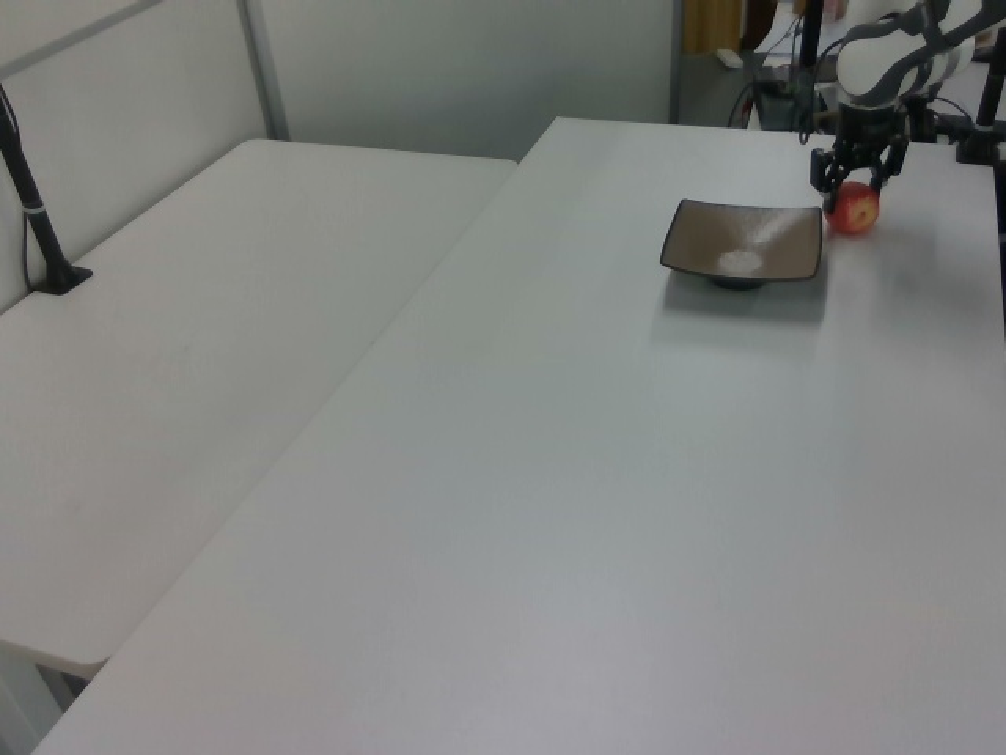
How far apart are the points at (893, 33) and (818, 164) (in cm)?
28.5
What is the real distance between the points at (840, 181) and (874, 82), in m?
0.26
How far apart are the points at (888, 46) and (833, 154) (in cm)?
26.7
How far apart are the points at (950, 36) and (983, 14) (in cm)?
4.4
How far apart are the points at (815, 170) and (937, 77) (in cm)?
24.0
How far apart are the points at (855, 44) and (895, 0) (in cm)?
11.0
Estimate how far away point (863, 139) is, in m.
1.35
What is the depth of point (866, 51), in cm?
116.0
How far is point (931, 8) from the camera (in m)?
1.08
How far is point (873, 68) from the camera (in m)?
1.16
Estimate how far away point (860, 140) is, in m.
1.36
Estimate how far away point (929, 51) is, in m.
1.10
